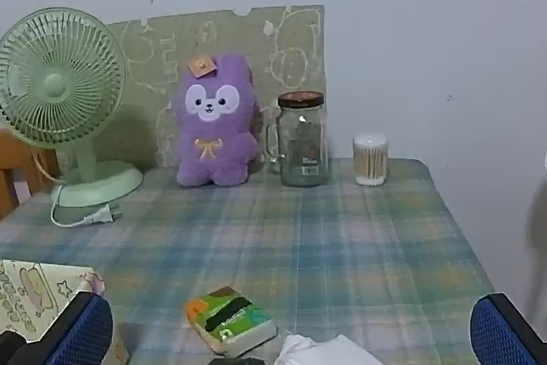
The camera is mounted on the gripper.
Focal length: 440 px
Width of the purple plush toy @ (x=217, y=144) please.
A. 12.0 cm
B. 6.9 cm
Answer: A
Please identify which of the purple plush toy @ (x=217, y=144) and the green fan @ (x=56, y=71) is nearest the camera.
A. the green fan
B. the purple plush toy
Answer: A
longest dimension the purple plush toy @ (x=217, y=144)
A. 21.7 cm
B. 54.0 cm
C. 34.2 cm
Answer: A
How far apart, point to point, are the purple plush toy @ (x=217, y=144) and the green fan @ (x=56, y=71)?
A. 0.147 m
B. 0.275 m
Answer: B
